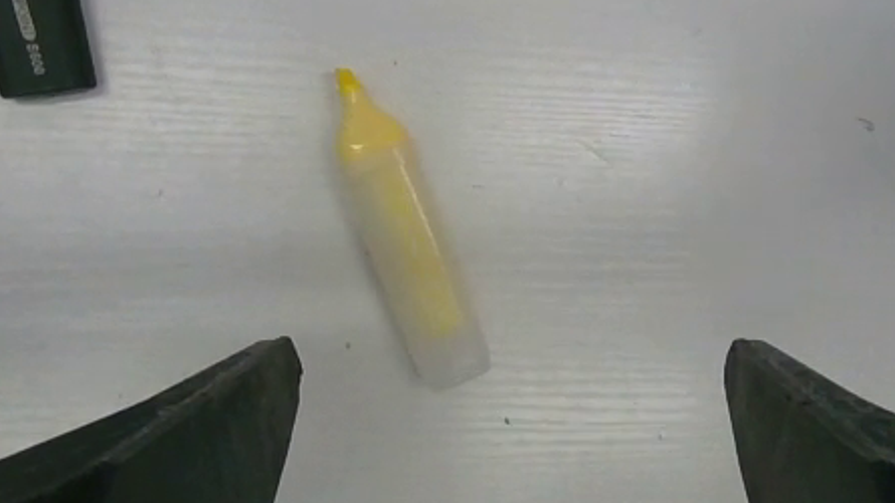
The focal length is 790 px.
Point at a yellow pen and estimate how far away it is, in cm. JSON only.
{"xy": [391, 206], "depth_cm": 23.5}
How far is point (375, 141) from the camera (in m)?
0.233
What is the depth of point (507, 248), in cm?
26.0
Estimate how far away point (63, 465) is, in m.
0.088
